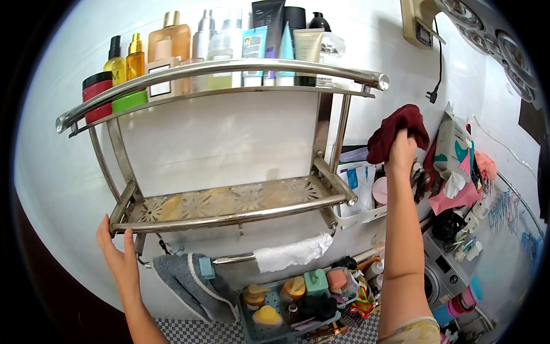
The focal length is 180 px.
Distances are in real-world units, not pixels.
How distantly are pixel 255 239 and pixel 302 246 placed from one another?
8.80 inches

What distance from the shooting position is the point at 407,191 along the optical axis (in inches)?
9.74

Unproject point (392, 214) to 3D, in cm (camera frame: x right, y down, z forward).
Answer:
(19.0, 6.3, 26.2)

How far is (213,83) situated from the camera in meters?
0.215

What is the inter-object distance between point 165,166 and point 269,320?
0.519 metres

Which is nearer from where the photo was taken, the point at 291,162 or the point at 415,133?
the point at 415,133

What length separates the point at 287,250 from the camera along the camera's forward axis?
0.355 meters

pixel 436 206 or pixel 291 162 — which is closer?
pixel 291 162

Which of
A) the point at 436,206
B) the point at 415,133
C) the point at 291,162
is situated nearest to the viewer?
the point at 415,133

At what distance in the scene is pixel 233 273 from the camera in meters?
0.648

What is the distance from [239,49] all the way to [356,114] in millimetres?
302

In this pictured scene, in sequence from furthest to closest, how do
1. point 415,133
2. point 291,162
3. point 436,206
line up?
point 436,206
point 291,162
point 415,133

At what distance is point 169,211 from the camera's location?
0.292 m

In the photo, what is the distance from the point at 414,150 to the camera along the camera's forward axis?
0.243 metres

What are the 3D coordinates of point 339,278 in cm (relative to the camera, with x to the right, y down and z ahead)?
(23.1, 41.6, 62.3)

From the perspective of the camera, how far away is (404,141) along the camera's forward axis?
246 millimetres

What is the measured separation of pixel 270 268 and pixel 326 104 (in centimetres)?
38.5

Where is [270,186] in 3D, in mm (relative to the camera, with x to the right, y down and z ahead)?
(-29, 17, 378)

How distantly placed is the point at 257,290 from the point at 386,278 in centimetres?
33.5

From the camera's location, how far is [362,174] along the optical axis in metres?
0.430

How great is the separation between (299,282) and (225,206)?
1.030 ft

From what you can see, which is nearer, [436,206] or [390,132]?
[390,132]

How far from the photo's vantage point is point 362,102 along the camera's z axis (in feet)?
1.220
